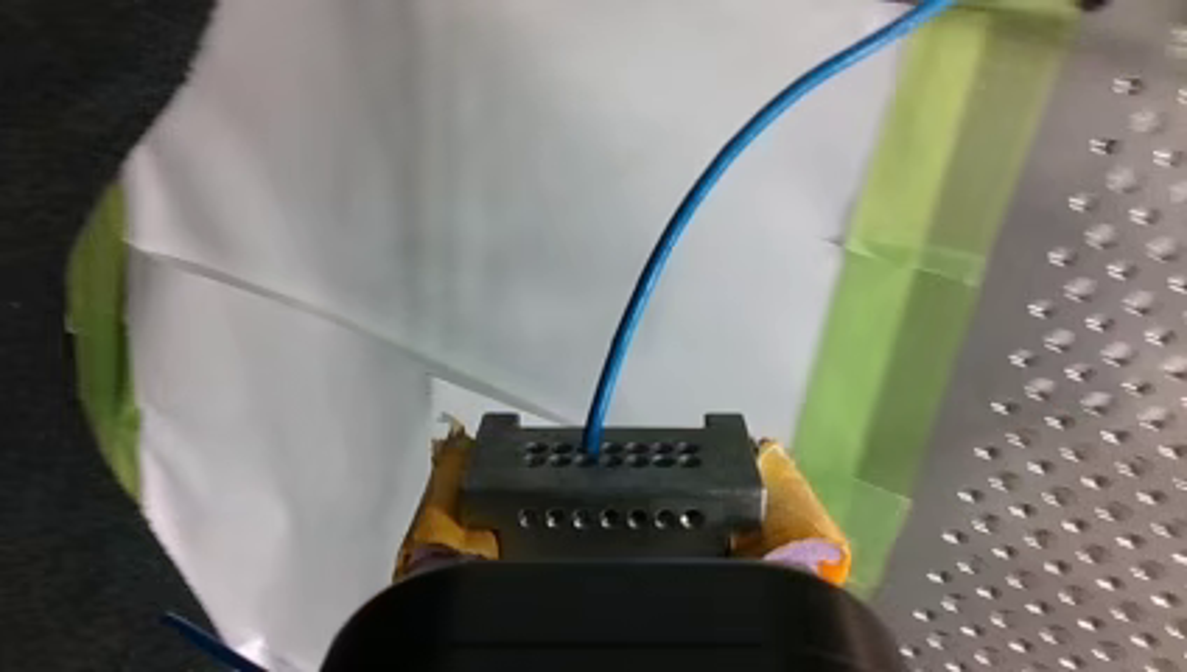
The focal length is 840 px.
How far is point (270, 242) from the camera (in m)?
0.444
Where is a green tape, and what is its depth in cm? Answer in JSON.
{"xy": [984, 60], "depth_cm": 29.4}
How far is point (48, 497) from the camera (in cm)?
48.8
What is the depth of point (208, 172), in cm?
44.1
